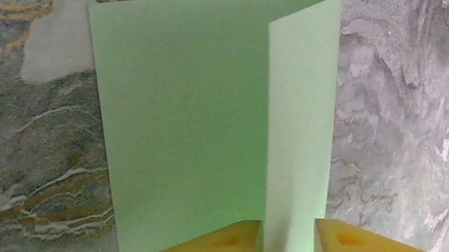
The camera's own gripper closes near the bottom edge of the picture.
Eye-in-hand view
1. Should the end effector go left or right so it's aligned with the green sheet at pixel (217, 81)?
From what I can see, left.
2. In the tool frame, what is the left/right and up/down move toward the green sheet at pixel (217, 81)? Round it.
The gripper should go 2 centimeters to the left and 3 centimeters up.
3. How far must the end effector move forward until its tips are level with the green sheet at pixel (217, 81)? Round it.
Approximately 2 centimeters.
